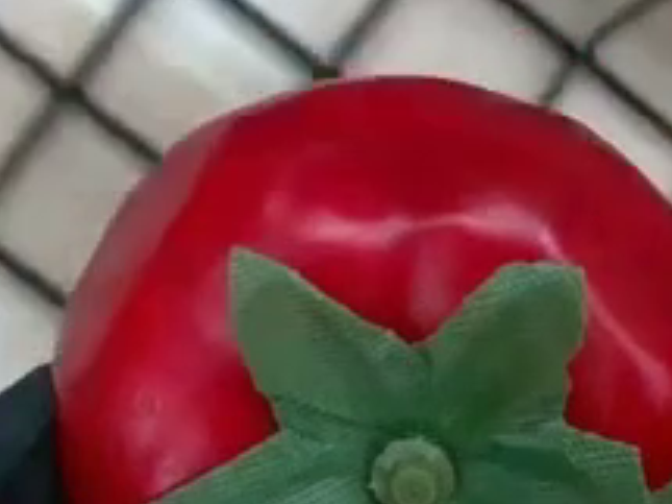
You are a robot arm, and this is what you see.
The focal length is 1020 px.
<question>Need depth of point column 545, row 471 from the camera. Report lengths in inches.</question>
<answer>Roughly 3.1 in.</answer>
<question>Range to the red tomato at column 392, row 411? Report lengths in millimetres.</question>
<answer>80 mm from the camera.</answer>
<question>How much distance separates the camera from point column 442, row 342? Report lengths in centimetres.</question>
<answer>Looks like 7.8 cm.</answer>
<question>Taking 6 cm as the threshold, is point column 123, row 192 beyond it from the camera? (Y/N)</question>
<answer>Y.</answer>
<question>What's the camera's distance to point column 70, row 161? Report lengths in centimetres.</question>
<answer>It's 15.0 cm away.</answer>
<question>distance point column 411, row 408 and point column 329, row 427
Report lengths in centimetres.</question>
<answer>Around 0.7 cm.</answer>
